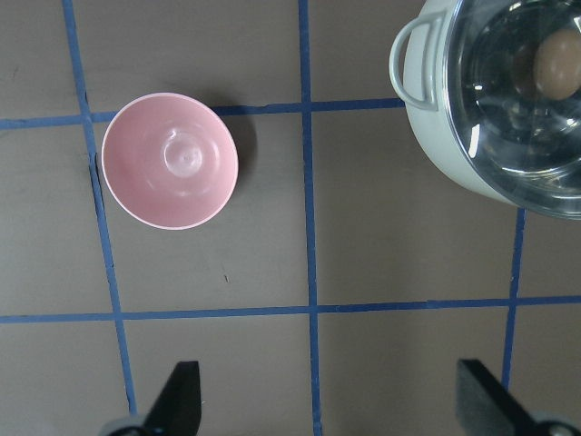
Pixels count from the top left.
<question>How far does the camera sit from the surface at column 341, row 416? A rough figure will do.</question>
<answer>55 cm</answer>
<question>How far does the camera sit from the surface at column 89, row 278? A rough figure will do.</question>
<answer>50 cm</answer>
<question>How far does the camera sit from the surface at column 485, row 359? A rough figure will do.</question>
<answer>52 cm</answer>
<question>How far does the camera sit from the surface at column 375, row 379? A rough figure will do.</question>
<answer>53 cm</answer>
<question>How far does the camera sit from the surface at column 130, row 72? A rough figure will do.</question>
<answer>44 cm</answer>
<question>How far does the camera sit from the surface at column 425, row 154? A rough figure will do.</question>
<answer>46 cm</answer>
